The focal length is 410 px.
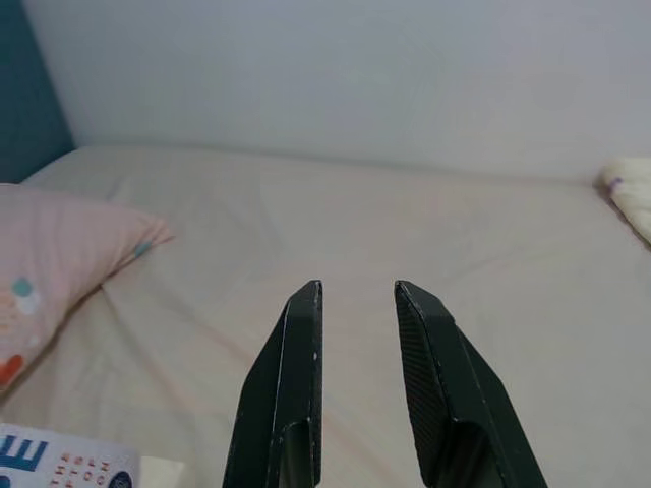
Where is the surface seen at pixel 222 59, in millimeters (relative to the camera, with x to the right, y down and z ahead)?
(-216, -379, 873)

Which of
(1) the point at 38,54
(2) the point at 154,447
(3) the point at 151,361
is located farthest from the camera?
(1) the point at 38,54

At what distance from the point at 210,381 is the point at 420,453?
0.460m

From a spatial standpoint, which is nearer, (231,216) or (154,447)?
(154,447)

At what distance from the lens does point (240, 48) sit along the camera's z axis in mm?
859

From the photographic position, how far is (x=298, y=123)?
93.0 cm

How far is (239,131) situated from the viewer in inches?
37.63

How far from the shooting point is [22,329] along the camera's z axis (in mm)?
475

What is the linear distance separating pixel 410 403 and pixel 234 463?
0.042m

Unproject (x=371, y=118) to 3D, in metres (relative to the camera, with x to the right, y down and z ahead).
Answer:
(0.101, -0.264, 0.907)

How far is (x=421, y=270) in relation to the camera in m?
0.679

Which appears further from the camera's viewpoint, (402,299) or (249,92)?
(249,92)

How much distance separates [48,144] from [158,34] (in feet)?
1.160

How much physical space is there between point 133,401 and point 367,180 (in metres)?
0.611

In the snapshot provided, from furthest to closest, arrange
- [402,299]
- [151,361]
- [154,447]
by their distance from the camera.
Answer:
[151,361], [154,447], [402,299]

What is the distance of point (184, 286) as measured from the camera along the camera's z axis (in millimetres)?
624

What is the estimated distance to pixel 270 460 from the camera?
6.2cm

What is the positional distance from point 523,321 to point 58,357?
622 millimetres

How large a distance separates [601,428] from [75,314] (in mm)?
675

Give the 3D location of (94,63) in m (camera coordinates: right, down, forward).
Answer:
(-0.505, -0.385, 0.906)

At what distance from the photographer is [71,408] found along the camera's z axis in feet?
1.533

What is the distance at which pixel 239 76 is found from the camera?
0.888 metres

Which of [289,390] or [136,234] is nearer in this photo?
[289,390]
